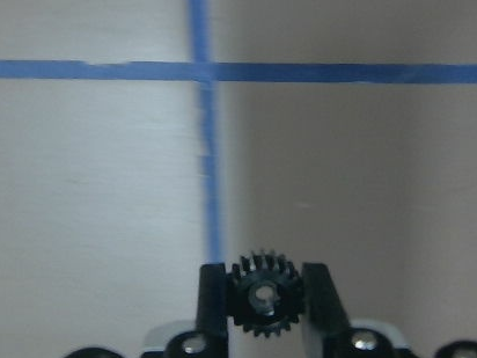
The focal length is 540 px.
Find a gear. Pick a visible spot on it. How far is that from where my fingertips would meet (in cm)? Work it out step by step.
Where the fingertips would meet: at (263, 296), depth ≈ 16.0 cm
Gear: at (266, 290), depth ≈ 14.0 cm
Ahead = object depth - fingertip depth = 14.0 - 16.0 = -2.0 cm
Right of the fingertips ≈ -0.1 cm
Down from the fingertips ≈ -0.9 cm
Total distance = sqrt(ahead^2 + right^2 + down^2) = sqrt((-2.0)^2 + (-0.1)^2 + (-0.9)^2) = 2.2 cm
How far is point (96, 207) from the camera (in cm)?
31.3
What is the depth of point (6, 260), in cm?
33.0
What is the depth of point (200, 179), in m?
0.300
